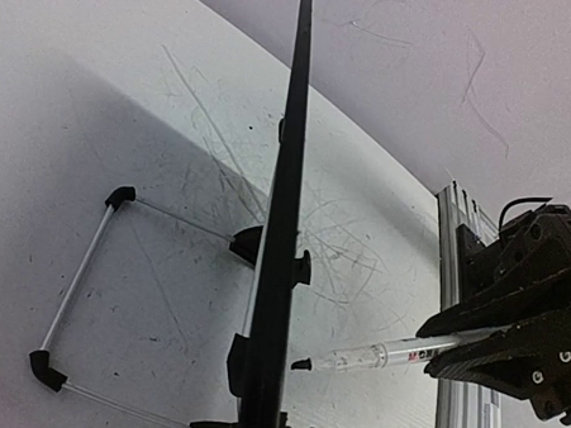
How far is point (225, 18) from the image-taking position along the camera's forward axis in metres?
0.622

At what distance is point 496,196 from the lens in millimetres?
676

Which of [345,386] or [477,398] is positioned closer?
[345,386]

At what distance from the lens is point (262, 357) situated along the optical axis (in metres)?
0.079

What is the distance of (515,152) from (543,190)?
0.092m

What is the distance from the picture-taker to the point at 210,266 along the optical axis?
1.061 ft

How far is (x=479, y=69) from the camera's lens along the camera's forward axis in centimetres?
57.1

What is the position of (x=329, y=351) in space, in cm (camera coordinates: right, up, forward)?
(3.8, -11.5, 34.8)

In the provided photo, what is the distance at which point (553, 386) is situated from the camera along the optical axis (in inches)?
6.87

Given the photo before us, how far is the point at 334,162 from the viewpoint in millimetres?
536

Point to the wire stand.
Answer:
(74,288)

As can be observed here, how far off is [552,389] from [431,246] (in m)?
0.408

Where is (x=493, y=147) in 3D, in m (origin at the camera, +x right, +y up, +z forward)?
(0.333, 0.106, 0.632)

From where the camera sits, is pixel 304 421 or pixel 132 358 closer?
pixel 132 358

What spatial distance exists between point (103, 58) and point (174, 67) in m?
0.085

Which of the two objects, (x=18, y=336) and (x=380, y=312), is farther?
(x=380, y=312)

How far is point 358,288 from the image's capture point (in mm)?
421

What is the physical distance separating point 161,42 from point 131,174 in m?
0.220
